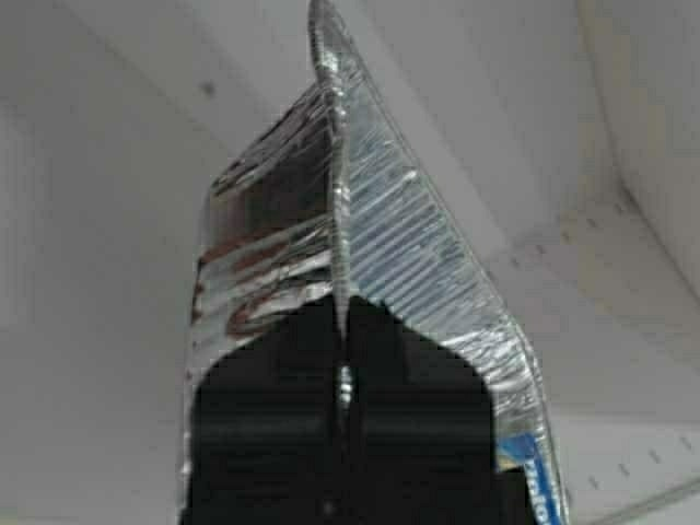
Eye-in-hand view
farther target (the spot at (575, 433), the spot at (182, 170)): spot at (575, 433)
depth reading for the spot at (209, 171) (m): 0.547
estimated depth of the spot at (111, 132) (m): 0.479
the spot at (47, 117) depth from viewpoint (m): 0.443
range the spot at (46, 98) to the spot at (174, 310) (m): 0.248
